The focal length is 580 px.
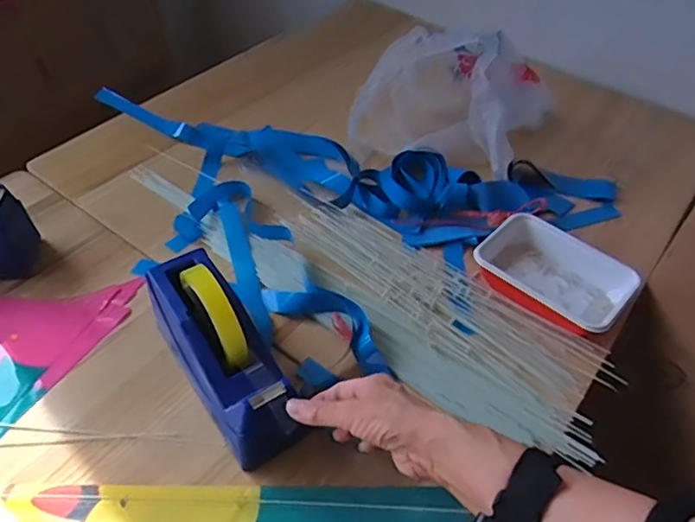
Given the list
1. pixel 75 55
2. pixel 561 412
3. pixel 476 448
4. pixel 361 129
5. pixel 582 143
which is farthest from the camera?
pixel 75 55

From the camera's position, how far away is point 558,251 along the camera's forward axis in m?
0.724

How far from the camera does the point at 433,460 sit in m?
0.402

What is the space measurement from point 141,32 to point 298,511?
1139 millimetres

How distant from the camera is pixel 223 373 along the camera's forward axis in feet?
1.726

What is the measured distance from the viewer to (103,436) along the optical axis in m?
0.559

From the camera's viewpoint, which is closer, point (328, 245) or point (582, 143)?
point (328, 245)

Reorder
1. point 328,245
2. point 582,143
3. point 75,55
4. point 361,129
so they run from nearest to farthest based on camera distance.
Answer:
1. point 328,245
2. point 361,129
3. point 582,143
4. point 75,55

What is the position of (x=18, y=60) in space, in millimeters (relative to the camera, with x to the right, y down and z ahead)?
(-560, -340, 992)

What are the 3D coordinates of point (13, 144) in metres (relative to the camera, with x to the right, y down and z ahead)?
(-0.579, -0.202, 1.010)

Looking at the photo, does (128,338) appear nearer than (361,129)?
Yes

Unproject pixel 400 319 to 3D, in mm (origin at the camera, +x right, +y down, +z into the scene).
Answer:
(60, 66, 658)

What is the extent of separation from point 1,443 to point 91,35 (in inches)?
33.53

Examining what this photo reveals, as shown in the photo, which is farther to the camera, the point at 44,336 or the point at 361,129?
the point at 361,129

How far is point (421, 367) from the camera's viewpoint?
24.32 inches

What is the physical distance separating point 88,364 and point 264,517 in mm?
262

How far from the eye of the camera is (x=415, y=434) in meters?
0.409

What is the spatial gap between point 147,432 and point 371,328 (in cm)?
25.1

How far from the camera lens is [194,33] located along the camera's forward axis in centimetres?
149.7

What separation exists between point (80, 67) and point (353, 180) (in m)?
0.644

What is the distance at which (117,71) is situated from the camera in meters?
1.188

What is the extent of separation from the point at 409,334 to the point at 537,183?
1.141 feet

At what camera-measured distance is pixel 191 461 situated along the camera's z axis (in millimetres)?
537
